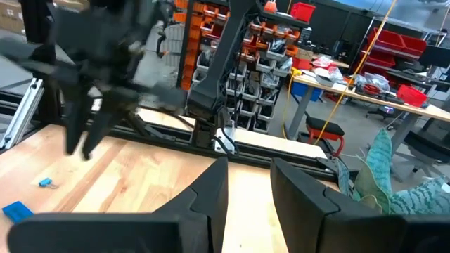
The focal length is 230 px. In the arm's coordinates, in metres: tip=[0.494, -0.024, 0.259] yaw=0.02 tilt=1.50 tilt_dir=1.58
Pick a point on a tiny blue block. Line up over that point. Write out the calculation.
Tiny blue block: pixel (16, 211)
Going straight down, the gripper lands: below the image
Gap right in the image ≈ -0.262 m
Gap up in the image ≈ 0.147 m
Image right, in the arm's axes = (cos(yaw), sin(yaw)) = (cos(0.02), sin(0.02)) = (1.000, 0.020)
Image up, in the arm's axes = (-sin(yaw), cos(yaw)) = (-0.020, 1.000)
Move = gap right × image right + gap up × image up = -0.262 × (1.000, 0.020) + 0.147 × (-0.020, 1.000) = (-0.265, 0.142) m
Target = tip + move = (0.494, -0.024) + (-0.265, 0.142) = (0.229, 0.118) m
Distance to move = √((-0.265)² + 0.142²) = 0.301 m
Already lined up (within 0.02 m)? 0.301 ≥ 0.02, so no
